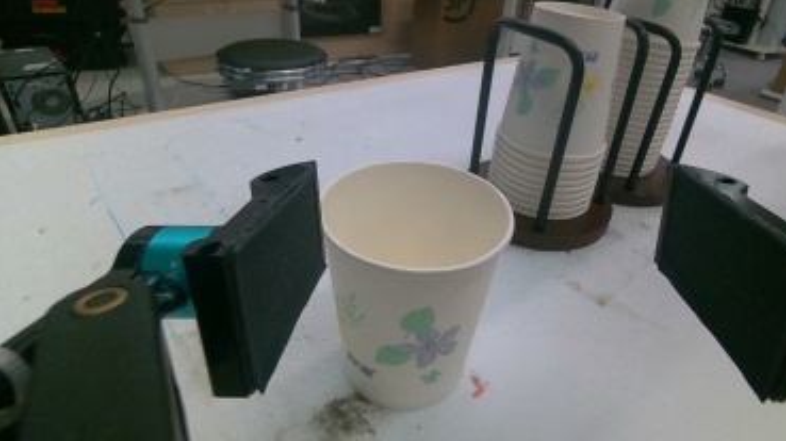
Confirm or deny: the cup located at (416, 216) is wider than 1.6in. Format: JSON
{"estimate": true}
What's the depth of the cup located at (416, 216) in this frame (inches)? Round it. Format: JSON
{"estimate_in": 8}
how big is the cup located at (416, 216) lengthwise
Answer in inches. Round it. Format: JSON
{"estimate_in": 4}
